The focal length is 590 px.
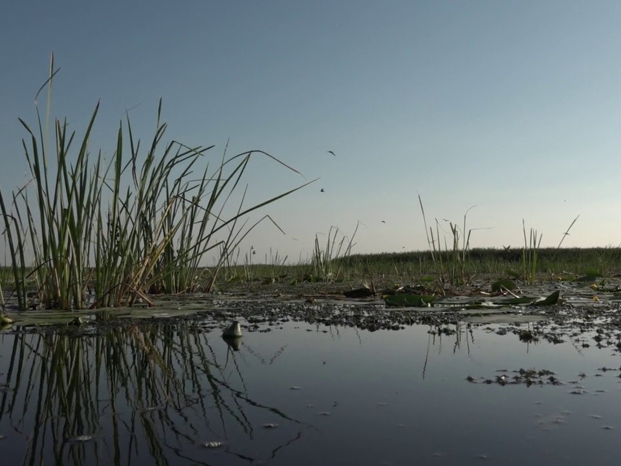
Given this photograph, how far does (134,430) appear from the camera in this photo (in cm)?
101

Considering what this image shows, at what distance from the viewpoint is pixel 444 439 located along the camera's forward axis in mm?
996

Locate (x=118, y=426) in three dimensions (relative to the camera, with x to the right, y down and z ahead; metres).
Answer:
(-0.34, 0.34, 1.04)

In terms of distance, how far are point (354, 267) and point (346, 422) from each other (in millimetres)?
10975

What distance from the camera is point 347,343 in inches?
79.2

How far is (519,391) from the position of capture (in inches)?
51.9

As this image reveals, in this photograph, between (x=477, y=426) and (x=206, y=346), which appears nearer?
(x=477, y=426)

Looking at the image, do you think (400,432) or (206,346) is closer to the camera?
(400,432)

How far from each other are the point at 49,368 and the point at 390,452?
3.34ft

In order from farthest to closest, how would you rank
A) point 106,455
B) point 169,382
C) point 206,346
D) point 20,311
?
point 20,311 > point 206,346 > point 169,382 > point 106,455

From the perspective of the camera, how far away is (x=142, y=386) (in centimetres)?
133

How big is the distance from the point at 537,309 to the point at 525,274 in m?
2.98

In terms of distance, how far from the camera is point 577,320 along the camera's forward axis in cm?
262

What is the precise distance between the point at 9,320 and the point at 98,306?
31.4 inches

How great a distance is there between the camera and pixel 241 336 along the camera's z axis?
214 cm

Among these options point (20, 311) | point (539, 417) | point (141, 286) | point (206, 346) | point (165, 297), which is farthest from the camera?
point (165, 297)

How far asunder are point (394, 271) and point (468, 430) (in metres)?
8.65

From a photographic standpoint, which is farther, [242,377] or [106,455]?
[242,377]

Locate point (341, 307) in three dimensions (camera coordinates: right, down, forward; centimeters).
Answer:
(17, 42, 333)

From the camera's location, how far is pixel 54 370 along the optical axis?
4.96 feet

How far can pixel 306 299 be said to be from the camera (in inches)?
149

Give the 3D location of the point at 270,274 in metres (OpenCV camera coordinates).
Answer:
(-0.55, 0.58, 8.12)

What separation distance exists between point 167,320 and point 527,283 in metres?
4.22
